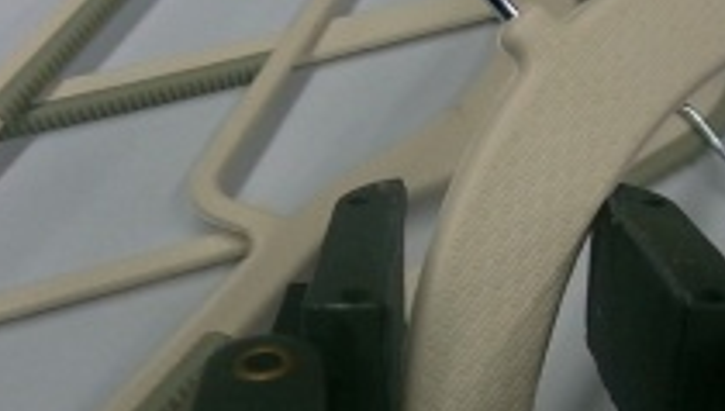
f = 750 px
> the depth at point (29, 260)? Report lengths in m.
0.174
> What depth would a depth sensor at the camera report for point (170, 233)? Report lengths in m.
0.178
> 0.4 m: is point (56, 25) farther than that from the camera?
Nope
